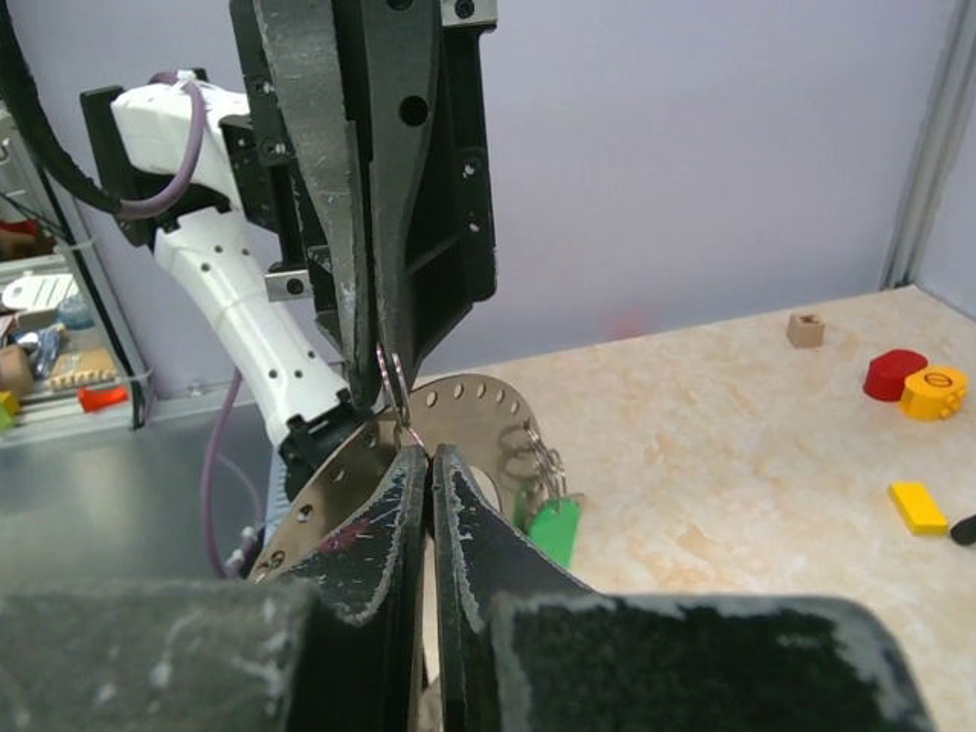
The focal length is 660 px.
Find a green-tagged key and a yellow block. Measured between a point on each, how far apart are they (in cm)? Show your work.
Green-tagged key: pixel (560, 540), depth: about 56.6 cm
Yellow block: pixel (923, 517), depth: about 54.2 cm
Offset across the image: about 29.9 cm
Depth offset = 56.6 - 54.2 = 2.4 cm
Straight-line distance = sqrt(offset across the image^2 + depth offset^2) = sqrt(29.9^2 + 2.4^2) = 30.0 cm
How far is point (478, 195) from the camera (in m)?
0.197
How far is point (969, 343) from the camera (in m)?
0.744
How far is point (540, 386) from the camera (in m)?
0.773
